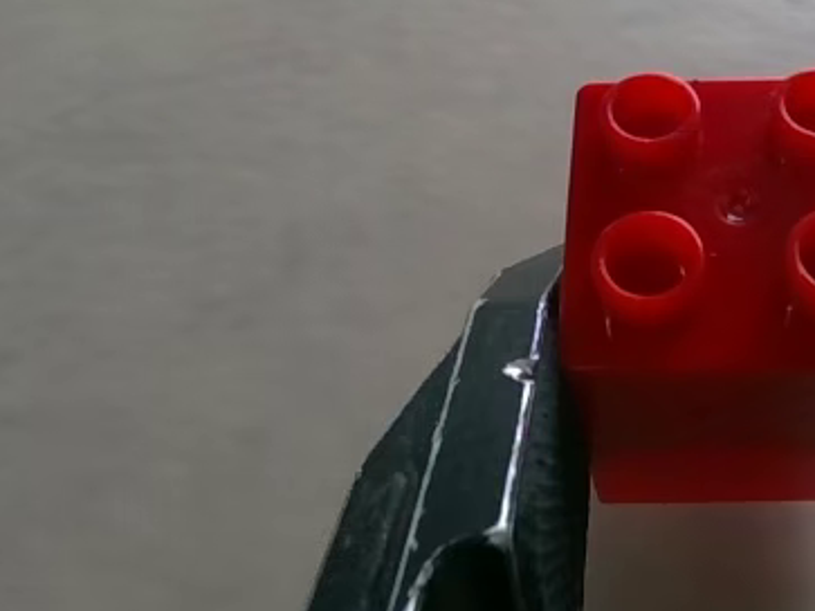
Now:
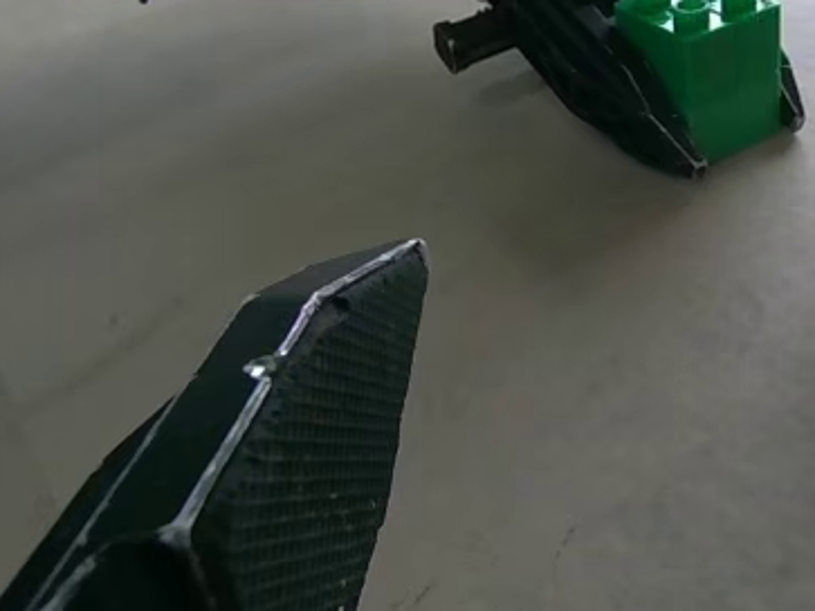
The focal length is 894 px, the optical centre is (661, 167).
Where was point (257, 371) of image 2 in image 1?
on the gripper
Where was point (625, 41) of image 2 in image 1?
moved
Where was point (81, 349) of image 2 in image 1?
out of view
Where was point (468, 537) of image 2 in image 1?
out of view
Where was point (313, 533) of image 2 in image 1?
on the gripper
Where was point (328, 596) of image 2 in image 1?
on the gripper
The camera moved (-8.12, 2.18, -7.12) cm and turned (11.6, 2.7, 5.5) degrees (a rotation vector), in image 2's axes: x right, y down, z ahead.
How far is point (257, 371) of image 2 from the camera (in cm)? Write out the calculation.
Match in image 1: it moves with the camera, so can't triangulate
Depth by eye ~ 6.8 cm
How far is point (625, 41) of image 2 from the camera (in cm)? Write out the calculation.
Match in image 1: it moved, so can't triangulate
Depth by eye ~ 23.5 cm
